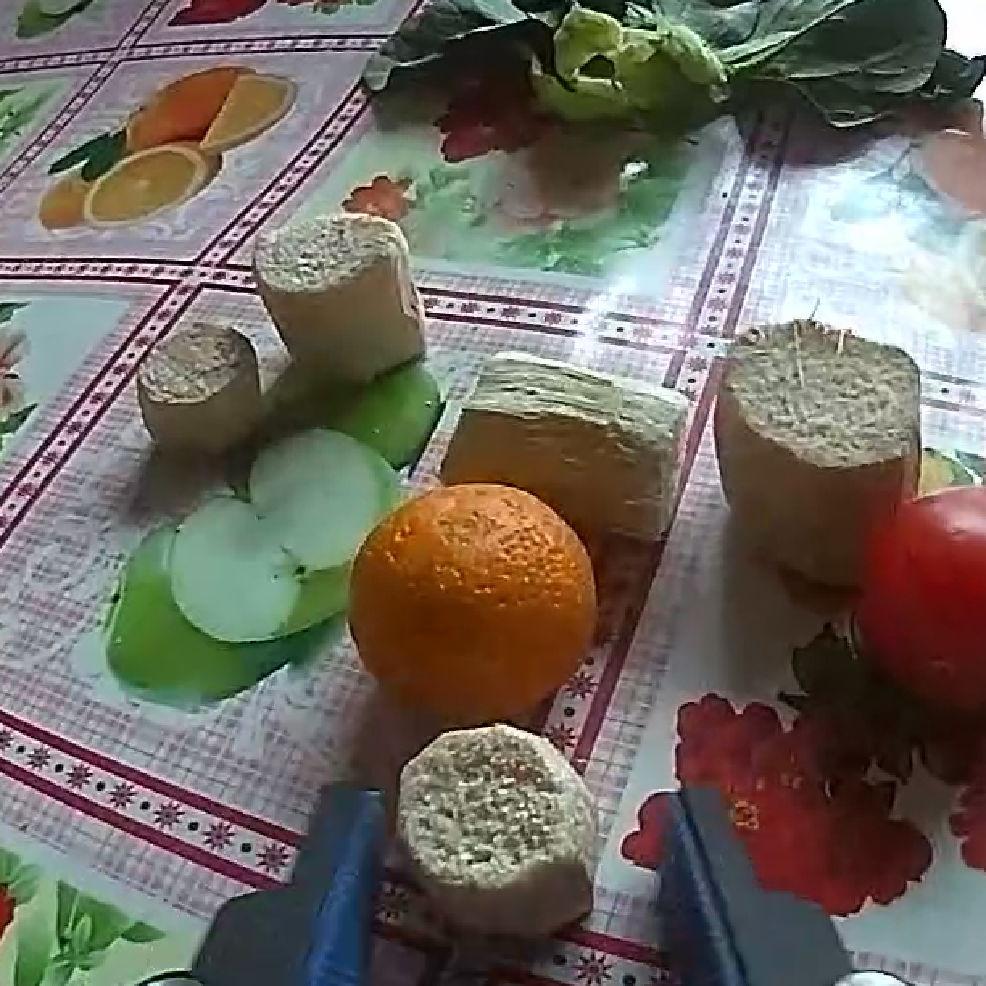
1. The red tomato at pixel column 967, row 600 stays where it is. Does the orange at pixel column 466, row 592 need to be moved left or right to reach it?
right
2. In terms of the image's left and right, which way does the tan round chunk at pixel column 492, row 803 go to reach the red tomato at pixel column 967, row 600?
right
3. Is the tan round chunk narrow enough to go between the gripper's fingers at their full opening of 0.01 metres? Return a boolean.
false
